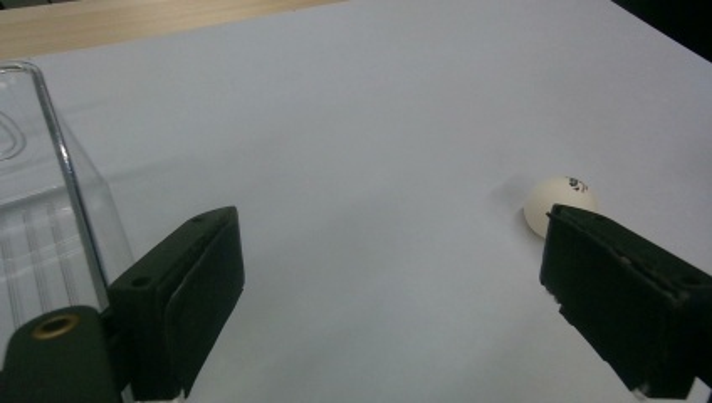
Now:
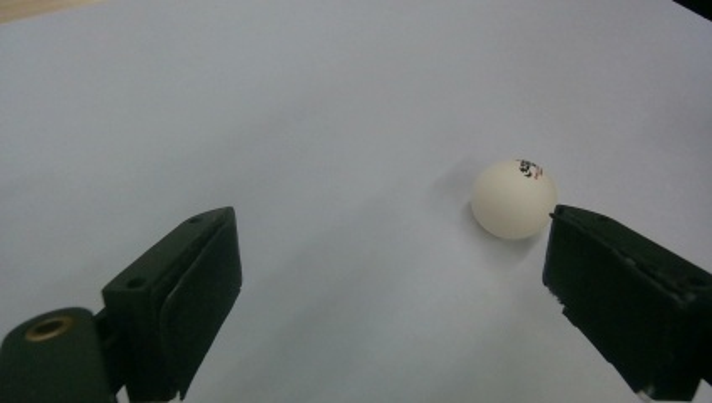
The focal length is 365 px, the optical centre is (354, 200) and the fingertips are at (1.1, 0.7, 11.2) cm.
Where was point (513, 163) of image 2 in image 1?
[563, 179]
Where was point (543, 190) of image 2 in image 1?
[587, 201]
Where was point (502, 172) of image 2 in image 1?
[553, 186]
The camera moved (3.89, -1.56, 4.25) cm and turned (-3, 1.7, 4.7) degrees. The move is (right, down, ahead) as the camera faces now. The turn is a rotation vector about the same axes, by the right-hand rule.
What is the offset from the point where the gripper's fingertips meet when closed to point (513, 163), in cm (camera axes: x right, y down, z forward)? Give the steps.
In image 1: (563, 179)
Lens distortion: small
With the camera's turn undone = (563, 179) rotated by (3, -1.7, -4.7) degrees = (547, 144)
Disparity in x = 547 - 513 = 34 px
Pixels from centre = 547 - 354 = 193 px
Depth = (focal length × move right - pixels from centre × move ahead) / disparity = (365 × 3.89 - 193 × 4.25) / 34 = (1419.85 - 820.25) / 34 = 599.6 / 34 = 17.6 cm
Right of the camera = (x - centre x) × depth / focal length = (513 - 354) × 17.6 / 365 = 7.7 cm
Down from the camera = (y - centre y) × depth / focal length = (163 - 200) × 17.6 / 365 = -1.8 cm
From the fingertips = (right, down, depth) - fingertips = (7.7, -1.8, 17.6) - (1.1, 0.7, 11.2) = (6.6, -2.5, 6.4) cm
Would the fingertips close on that exact spot? no
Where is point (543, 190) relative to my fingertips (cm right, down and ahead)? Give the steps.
In image 1: (587, 201)
Lens distortion: small, but there's too little parallax to triangulate reliably
Depth by eye ≈ 16.4 cm
Right of the camera = (x - centre x) × depth / focal length = (543 - 354) × 16.4 / 365 = 8.5 cm
Down from the camera = (y - centre y) × depth / focal length = (190 - 200) × 16.4 / 365 = -0.4 cm
From the fingertips = (right, down, depth) - fingertips = (8.5, -0.4, 16.4) - (1.1, 0.7, 11.2) = (7.4, -1.1, 5.2) cm
Would the fingertips close on that exact spot? no
